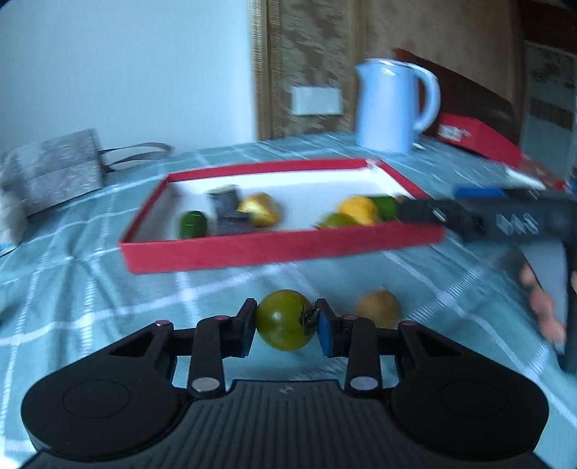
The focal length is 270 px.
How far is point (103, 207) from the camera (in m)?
0.346
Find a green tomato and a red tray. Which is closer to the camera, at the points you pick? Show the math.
Green tomato: pixel (285, 319), depth ~ 12.9 cm
Red tray: pixel (274, 249), depth ~ 22.2 cm
Depths: 12.9 < 22.2
Answer: green tomato
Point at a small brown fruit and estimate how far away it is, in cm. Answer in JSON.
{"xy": [378, 309], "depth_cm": 15.9}
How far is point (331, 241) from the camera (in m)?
0.227
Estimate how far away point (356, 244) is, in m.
0.233
